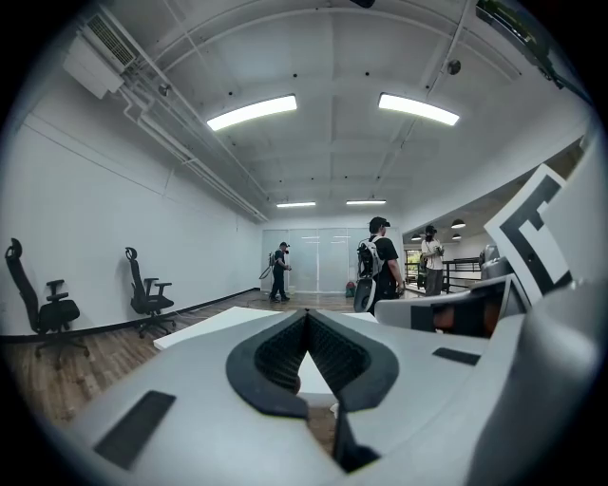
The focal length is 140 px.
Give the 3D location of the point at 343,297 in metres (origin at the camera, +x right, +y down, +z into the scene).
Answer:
(1.178, 1.725, 4.157)

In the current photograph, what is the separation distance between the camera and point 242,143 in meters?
2.78

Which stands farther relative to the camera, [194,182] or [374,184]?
[374,184]

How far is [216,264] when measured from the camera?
10.251 ft

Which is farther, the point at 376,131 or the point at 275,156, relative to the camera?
the point at 275,156

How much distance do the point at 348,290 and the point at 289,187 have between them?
3.75m

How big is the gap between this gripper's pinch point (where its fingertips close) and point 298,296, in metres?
4.46

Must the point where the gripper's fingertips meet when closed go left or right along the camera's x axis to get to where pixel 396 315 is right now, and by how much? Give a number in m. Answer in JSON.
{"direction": "right", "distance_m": 0.079}

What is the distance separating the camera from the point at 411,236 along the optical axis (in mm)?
4796

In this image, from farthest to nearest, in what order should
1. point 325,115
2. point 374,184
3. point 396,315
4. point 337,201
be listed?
point 337,201
point 374,184
point 325,115
point 396,315

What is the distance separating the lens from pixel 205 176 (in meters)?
2.32

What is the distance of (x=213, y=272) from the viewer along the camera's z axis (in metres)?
3.00

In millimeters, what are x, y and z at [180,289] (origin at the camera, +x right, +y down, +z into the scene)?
(-2306, 896, 2075)

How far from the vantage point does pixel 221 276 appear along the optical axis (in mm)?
3285

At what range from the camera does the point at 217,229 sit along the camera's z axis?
126.73 inches

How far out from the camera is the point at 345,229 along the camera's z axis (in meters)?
5.00

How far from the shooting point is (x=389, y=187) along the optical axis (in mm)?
3999

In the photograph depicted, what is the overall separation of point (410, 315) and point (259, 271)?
217.23 inches

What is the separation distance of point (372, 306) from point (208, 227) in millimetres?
3501

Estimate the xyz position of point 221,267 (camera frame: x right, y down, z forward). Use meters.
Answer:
(-2.113, 0.652, 3.314)

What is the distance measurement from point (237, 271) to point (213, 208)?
1876 mm

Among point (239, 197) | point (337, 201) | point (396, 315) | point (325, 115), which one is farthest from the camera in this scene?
point (337, 201)

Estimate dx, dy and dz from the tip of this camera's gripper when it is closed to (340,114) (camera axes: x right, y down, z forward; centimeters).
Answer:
(65.1, -242.5, 199.2)

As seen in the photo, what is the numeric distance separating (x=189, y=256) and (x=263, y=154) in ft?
9.24

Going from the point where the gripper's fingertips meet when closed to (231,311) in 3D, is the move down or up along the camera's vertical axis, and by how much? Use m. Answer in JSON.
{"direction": "down", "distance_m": 0.385}

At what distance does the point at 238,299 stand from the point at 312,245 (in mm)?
2926

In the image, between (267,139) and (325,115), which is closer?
(325,115)
